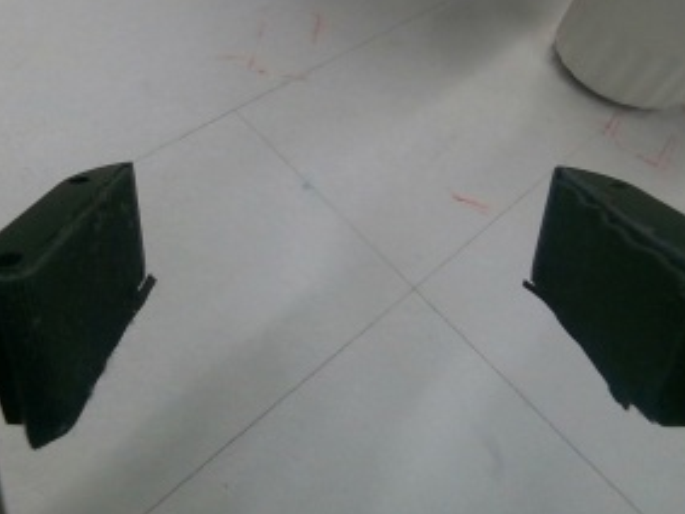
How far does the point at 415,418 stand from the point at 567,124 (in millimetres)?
140

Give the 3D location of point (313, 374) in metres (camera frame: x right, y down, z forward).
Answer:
(-0.008, 0.033, 0.148)

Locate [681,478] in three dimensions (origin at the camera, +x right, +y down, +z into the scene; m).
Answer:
(0.093, 0.061, 0.152)

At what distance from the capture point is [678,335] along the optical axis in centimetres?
7.2

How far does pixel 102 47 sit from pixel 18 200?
0.247 feet

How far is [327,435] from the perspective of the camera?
14.1 centimetres

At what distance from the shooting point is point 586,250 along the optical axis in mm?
89

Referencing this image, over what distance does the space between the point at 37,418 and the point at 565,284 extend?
0.088m

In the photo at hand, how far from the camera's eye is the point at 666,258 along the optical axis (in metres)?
0.074

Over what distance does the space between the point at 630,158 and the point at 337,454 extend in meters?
0.163

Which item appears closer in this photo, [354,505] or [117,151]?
[354,505]

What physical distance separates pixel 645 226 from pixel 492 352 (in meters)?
0.089

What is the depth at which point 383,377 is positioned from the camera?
0.499 ft

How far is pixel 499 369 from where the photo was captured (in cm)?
16.0

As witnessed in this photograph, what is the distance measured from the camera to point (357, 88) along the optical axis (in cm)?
20.8

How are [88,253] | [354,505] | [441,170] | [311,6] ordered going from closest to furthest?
[88,253], [354,505], [441,170], [311,6]

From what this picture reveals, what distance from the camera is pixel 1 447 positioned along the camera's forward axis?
12.4cm

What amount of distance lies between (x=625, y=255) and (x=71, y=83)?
18.8cm

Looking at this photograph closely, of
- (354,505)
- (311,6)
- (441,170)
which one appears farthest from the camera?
(311,6)

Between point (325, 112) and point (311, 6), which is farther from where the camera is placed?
point (311, 6)

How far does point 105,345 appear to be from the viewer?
88 millimetres

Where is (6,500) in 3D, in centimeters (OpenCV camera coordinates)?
(-7.9, 5.8, 11.9)

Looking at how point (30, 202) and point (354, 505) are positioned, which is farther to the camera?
point (30, 202)
